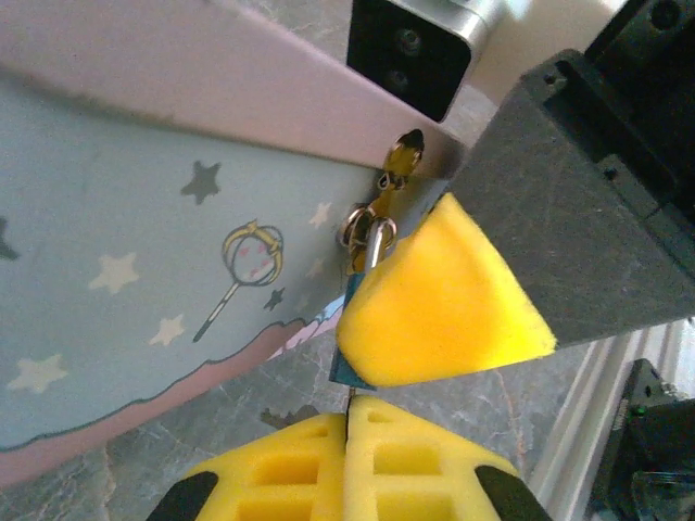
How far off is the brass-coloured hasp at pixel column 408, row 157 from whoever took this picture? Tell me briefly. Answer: Maybe 10.7 centimetres.
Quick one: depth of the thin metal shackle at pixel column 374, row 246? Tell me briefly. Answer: Close to 9.9 centimetres.
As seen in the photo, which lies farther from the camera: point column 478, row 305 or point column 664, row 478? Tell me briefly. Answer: Farther: point column 664, row 478
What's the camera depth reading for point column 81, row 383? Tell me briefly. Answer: 6.0 centimetres, roughly.
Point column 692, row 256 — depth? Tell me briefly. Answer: Approximately 8.0 centimetres.
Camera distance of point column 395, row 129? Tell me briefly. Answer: Around 9.3 centimetres.
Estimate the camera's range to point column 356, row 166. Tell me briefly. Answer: Depth: 9.2 centimetres.
